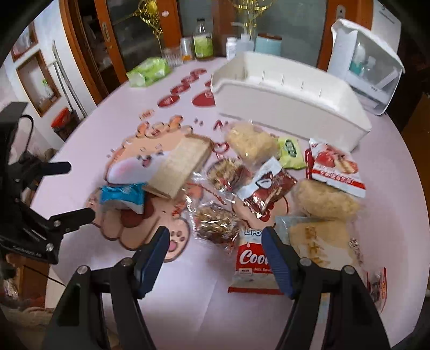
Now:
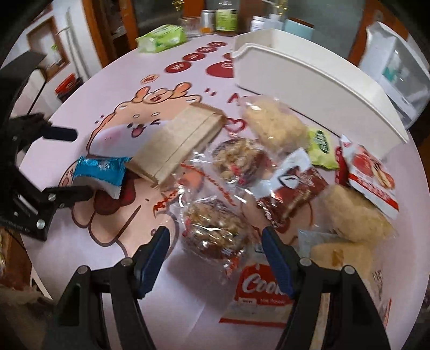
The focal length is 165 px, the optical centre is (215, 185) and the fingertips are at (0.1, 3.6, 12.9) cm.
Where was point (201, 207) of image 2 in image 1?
[204, 209]
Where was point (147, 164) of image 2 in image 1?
[160, 186]
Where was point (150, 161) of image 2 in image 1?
[162, 183]
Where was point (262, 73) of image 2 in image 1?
[237, 101]
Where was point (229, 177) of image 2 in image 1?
[220, 187]
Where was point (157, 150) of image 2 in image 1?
[166, 175]
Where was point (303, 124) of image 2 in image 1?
[275, 137]
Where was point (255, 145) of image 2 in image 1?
[236, 162]
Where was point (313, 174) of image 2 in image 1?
[284, 175]
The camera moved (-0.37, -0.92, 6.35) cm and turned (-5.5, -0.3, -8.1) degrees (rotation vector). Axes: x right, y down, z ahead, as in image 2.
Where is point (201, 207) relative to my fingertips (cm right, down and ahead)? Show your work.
In image 1: (204, 209)
Lens distortion: small
Corrected for the turn = (204, 209) rotated by (5.5, 0.3, 8.1) degrees = (203, 191)
Parallax in y = 191 - 207 = -16 px
Pixels from centre = 191 - 185 = 6 px
Depth = (focal length * move down - pixels from centre * move ahead) / parallax = (165 * (-0.92) - 6 * 6.35) / (-16) = (-151.8 - 38.1) / (-16) = -189.9 / (-16) = 11.9 cm
Right of the camera = (x - centre x) * depth / focal length = (201 - 215) * 11.9 / 165 = -1.0 cm
Down from the camera = (y - centre y) * depth / focal length = (207 - 185) * 11.9 / 165 = 1.6 cm
Offset = (right, down, depth) - fingertips = (-1.0, 1.6, 11.9) - (0.1, 3.6, 12.9) = (-1.1, -2.0, -1.0) cm
Between the fingers? no
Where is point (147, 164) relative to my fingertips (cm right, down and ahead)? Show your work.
In image 1: (160, 186)
Lens distortion: too large to triangulate
Depth: about 15.4 cm
Right of the camera: about -6.7 cm
Down from the camera: about -2.0 cm
Offset = (right, down, depth) - fingertips = (-6.7, -2.0, 15.4) - (0.1, 3.6, 12.9) = (-6.8, -5.6, 2.5) cm
Between the fingers? no
